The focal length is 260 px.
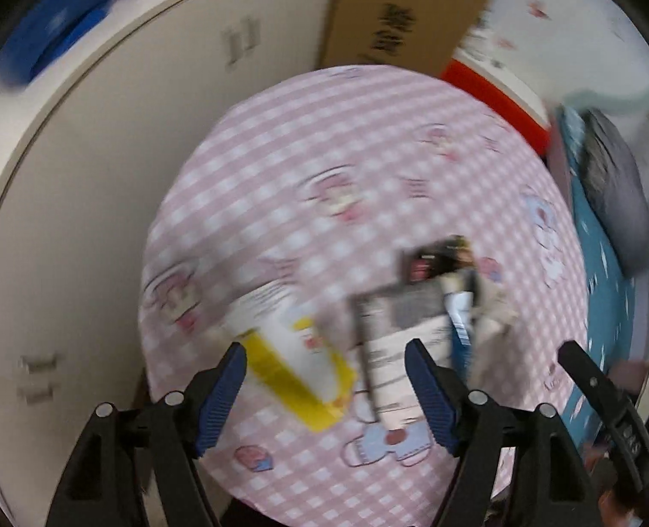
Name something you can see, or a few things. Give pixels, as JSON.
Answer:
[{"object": "yellow-and-white carton", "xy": [297, 363]}]

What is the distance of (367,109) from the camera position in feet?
0.791

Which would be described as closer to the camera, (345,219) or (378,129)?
(345,219)

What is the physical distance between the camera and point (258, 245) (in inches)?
7.71

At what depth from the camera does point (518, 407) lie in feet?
0.695

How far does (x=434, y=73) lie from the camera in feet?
2.368

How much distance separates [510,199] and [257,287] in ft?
0.975

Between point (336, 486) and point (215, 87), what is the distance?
0.689 metres

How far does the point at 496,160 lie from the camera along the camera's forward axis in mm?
265

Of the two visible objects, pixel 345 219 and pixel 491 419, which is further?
pixel 345 219

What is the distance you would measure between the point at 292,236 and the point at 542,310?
301 millimetres

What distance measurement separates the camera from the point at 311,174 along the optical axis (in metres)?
0.215

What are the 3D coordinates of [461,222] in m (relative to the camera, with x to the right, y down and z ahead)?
(0.133, -0.041, 0.233)

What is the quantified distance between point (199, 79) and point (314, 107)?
345mm

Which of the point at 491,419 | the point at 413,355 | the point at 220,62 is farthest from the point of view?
the point at 220,62

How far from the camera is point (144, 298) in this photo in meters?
0.172

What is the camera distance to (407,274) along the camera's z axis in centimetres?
21.1

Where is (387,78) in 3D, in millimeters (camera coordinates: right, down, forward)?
(76, -225, 258)
